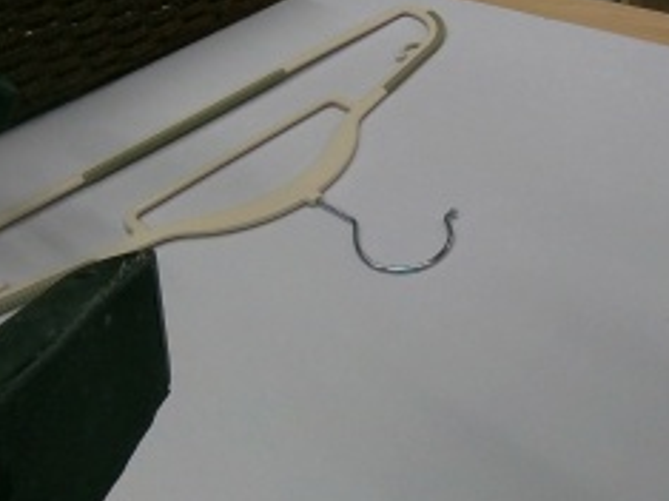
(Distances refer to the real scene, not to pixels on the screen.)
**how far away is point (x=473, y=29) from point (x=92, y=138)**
As the crow flies, point (x=92, y=138) to point (x=473, y=29) is 27.3 centimetres.

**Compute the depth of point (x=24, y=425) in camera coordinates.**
Looking through the camera, point (x=24, y=425) is about 6.5 centimetres away.

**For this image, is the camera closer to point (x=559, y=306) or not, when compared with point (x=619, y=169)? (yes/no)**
yes

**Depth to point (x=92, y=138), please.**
Point (x=92, y=138) sits 40.5 centimetres from the camera.

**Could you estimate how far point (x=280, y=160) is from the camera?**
The estimated depth of point (x=280, y=160) from the camera is 35.8 centimetres.

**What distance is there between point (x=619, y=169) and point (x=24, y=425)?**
The actual distance between point (x=619, y=169) and point (x=24, y=425) is close to 30.7 centimetres.

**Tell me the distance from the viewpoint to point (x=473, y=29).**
The z-distance from the camera to point (x=473, y=29) is 44.2 centimetres.

